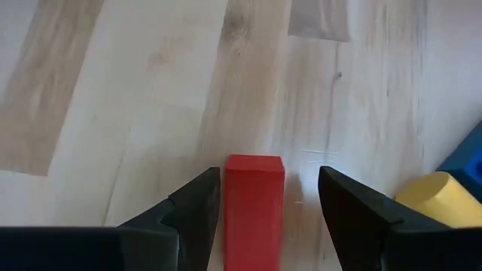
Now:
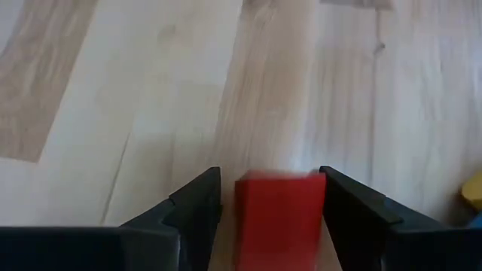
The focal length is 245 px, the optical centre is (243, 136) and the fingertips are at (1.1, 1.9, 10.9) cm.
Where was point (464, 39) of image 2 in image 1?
[408, 70]
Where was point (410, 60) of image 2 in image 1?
[363, 88]
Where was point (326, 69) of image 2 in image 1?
[291, 94]
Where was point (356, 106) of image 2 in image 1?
[315, 126]
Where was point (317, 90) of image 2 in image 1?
[283, 112]
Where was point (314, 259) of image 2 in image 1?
[279, 257]
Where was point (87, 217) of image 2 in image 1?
[90, 222]
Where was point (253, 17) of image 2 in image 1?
[230, 48]
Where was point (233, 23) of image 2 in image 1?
[212, 54]
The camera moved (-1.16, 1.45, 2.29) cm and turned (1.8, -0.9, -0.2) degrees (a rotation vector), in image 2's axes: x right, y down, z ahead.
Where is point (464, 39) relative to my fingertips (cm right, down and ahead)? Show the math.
In image 1: (408, 70)
Lens distortion: small
With the camera's turn undone = (408, 70) rotated by (-1.8, 0.9, 0.2) degrees = (413, 78)
Shift in x = 413 - 464 = -51 px
Pixels from centre = 413 - 243 = 170 px
Depth = (focal length · move right - pixels from centre · move ahead) / shift = (245 · (-1.16) - 170 · 2.29) / (-51) = (-284.2 - 389.3) / (-51) = -673.5 / (-51) = 13.2 cm
Right of the camera = (x - centre x) · depth / focal length = (464 - 243) · 13.2 / 245 = 11.9 cm
Down from the camera = (y - centre y) · depth / focal length = (39 - 136) · 13.2 / 245 = -5.2 cm
From the fingertips = (right, down, depth) - fingertips = (11.9, -5.2, 13.2) - (1.1, 1.9, 10.9) = (10.8, -7.1, 2.3) cm
Would closing now pinch that exact spot? no
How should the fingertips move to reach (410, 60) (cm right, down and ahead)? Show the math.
In image 1: (363, 88)
Lens distortion: small
With the camera's turn undone = (363, 88) rotated by (-1.8, 0.9, 0.2) degrees = (367, 96)
Shift in x = 367 - 410 = -43 px
Pixels from centre = 367 - 243 = 124 px
Depth = (focal length · move right - pixels from centre · move ahead) / shift = (245 · (-1.16) - 124 · 2.29) / (-43) = (-284.2 - 283.96) / (-43) = -568.16 / (-43) = 13.2 cm
Right of the camera = (x - centre x) · depth / focal length = (410 - 243) · 13.2 / 245 = 9.0 cm
Down from the camera = (y - centre y) · depth / focal length = (60 - 136) · 13.2 / 245 = -4.1 cm
From the fingertips = (right, down, depth) - fingertips = (9.0, -4.1, 13.2) - (1.1, 1.9, 10.9) = (7.9, -6.0, 2.3) cm
Would closing now pinch that exact spot? no
